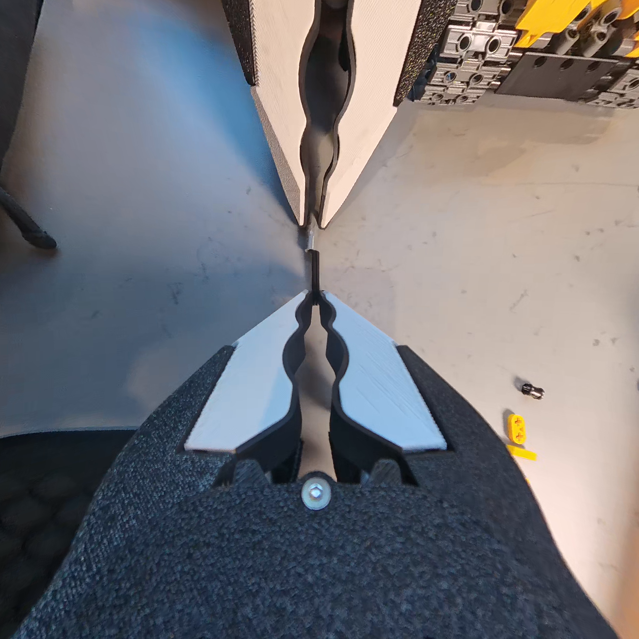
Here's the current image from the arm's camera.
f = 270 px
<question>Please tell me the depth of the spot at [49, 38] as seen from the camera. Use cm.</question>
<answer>16 centimeters</answer>
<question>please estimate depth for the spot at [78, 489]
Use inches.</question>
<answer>5 inches</answer>
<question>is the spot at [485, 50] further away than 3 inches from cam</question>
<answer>Yes</answer>
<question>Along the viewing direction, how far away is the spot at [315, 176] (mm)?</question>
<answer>166 millimeters</answer>
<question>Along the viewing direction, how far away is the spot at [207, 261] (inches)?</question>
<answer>6 inches</answer>
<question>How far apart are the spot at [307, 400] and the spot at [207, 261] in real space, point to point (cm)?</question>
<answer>10 centimeters</answer>
